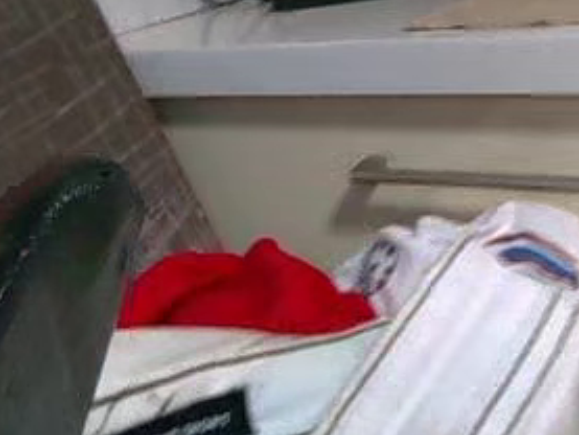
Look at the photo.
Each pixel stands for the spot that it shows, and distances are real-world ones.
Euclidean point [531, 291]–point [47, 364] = 15 cm
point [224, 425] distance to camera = 23 cm
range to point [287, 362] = 24 cm
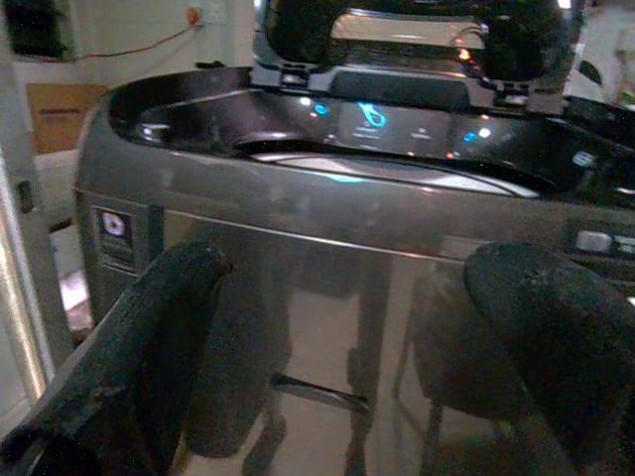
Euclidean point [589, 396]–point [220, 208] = 28 cm
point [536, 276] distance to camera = 8 cm
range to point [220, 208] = 31 cm
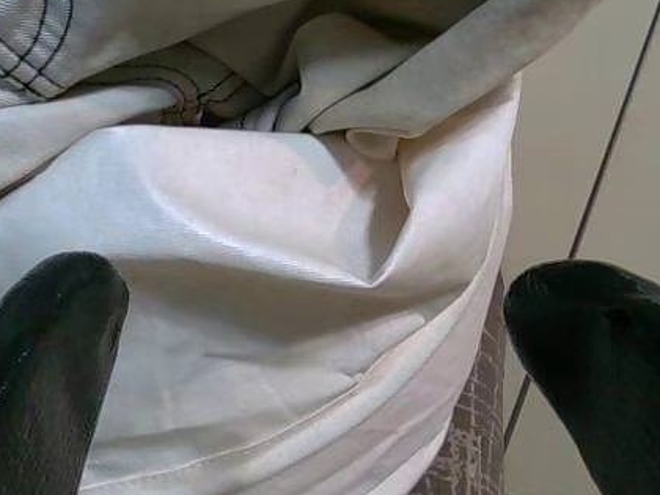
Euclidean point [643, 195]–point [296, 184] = 43 cm
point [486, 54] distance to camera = 18 cm
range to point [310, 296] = 17 cm
